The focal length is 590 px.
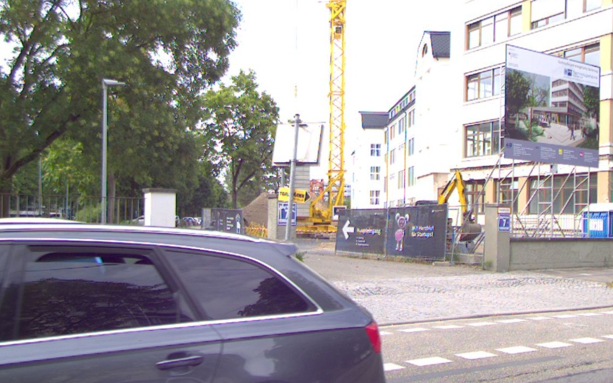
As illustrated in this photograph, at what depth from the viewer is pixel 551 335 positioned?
7.75 meters

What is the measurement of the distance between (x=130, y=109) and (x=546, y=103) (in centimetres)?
1359

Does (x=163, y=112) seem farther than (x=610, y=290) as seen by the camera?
Yes

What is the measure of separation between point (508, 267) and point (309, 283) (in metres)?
16.0

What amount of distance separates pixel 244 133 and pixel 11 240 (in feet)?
140

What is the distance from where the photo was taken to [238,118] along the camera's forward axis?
1634 inches

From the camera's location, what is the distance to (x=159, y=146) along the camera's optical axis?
18269 mm

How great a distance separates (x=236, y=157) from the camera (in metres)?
48.0

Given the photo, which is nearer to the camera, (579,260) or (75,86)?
(75,86)

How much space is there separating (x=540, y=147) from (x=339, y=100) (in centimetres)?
2441

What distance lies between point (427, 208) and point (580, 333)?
40.9 ft

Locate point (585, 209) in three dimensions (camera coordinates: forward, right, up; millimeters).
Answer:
(21087, 9826, -629)

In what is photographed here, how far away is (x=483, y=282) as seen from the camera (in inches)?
562

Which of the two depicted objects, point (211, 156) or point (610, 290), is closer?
point (610, 290)

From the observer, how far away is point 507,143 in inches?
750

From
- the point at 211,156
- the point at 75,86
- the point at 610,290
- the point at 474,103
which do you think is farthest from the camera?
the point at 474,103

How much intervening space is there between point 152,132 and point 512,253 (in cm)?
1180

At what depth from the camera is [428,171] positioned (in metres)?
59.8

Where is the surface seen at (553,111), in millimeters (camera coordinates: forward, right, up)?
(20382, 8370, 2601)

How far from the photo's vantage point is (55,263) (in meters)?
2.48

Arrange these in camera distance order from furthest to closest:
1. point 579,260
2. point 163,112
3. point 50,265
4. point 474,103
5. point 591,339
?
point 474,103 → point 579,260 → point 163,112 → point 591,339 → point 50,265

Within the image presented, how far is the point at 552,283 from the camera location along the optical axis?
47.6ft

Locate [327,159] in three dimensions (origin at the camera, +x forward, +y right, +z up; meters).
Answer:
(43.28, 1.44, 2.26)
